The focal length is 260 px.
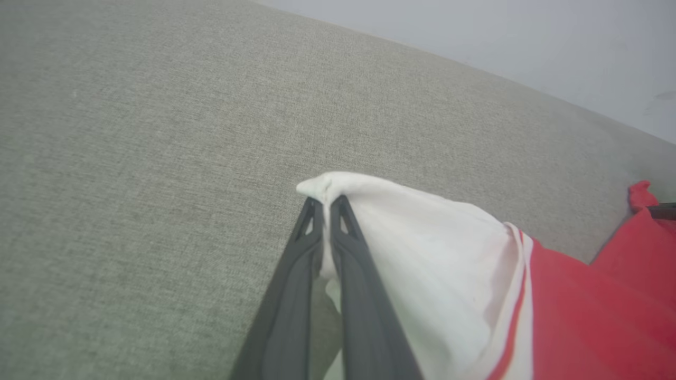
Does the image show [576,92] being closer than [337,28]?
No

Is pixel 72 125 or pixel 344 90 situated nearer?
pixel 72 125

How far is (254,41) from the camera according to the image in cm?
25.1

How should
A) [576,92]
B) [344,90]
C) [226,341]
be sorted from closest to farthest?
[226,341], [344,90], [576,92]

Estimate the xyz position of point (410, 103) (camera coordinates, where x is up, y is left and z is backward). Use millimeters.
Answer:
(73, -69, -240)

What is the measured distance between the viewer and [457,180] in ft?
0.628

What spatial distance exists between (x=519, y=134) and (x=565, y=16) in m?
0.416

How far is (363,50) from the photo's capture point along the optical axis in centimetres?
29.3

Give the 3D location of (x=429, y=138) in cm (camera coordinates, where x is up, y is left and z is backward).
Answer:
(3.6, -7.7, -21.3)

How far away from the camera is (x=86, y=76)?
0.573 feet

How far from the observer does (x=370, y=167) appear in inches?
7.08

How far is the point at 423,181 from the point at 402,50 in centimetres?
21.7

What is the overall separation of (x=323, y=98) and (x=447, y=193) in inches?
4.79

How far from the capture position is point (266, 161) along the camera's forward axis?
16.3 centimetres

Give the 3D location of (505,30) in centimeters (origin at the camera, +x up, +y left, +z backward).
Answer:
(29.5, -32.9, -49.1)

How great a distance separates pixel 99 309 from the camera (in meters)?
0.103

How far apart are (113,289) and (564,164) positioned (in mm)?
344

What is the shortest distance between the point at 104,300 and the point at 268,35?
260mm

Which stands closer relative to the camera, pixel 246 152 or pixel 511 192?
pixel 246 152

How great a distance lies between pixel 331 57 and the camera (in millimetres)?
263

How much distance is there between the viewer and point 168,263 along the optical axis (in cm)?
11.9

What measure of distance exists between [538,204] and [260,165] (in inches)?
8.20

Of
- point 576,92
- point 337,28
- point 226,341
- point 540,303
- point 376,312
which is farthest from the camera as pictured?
point 576,92
